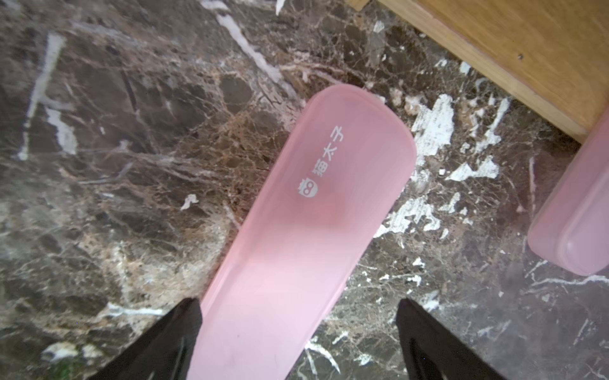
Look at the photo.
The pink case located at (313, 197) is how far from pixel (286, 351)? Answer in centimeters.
10.8 centimeters

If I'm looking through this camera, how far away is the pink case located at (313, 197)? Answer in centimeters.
12.1 centimeters

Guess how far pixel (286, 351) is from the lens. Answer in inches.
5.9 inches

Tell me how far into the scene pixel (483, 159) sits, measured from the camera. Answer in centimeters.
16.1 centimeters

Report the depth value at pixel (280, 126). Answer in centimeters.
12.1 centimeters

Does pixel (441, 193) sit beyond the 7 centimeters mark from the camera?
yes

